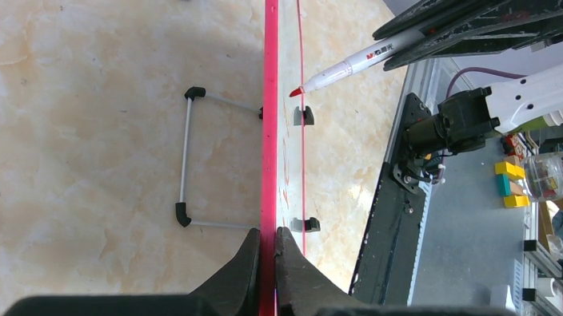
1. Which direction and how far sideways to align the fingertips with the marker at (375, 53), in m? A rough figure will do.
0.06 to the right
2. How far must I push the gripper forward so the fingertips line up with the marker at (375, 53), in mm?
93
